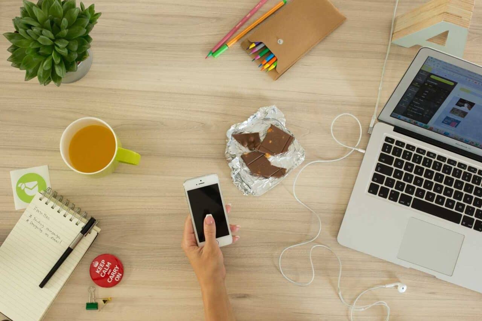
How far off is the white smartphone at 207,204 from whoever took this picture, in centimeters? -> ~69.5cm
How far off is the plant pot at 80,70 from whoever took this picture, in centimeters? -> ~71.5cm
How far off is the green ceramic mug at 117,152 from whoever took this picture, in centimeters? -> ~65.9cm
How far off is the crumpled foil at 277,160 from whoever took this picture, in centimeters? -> ~73.5cm
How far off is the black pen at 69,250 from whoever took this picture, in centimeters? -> ~68.4cm
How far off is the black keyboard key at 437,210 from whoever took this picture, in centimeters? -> ~72.8cm
